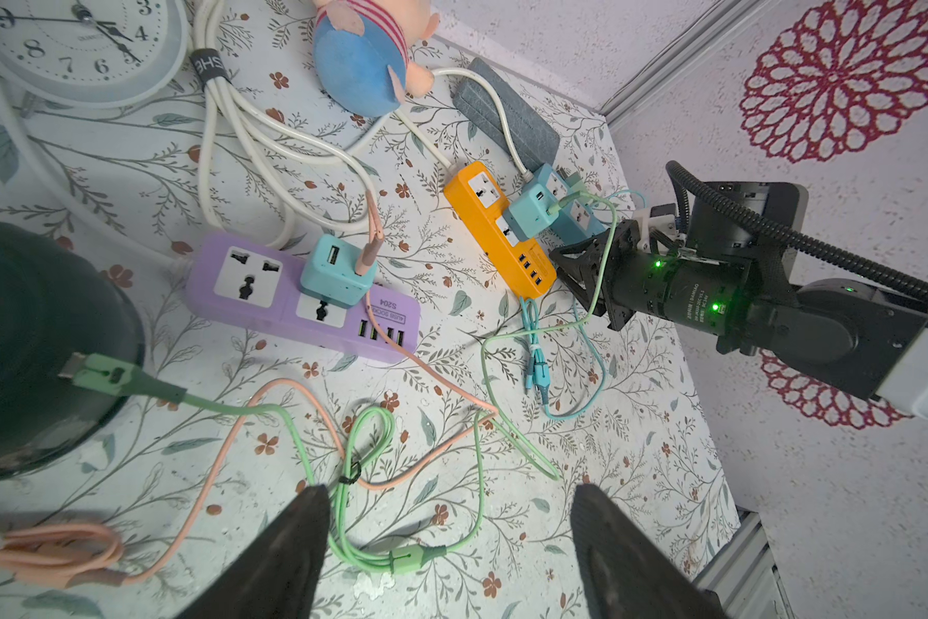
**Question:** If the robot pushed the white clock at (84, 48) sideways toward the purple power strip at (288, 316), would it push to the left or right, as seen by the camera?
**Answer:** Right

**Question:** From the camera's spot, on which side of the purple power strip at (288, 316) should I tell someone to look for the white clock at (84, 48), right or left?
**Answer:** Left

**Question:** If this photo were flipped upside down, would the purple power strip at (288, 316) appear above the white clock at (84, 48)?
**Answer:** Yes

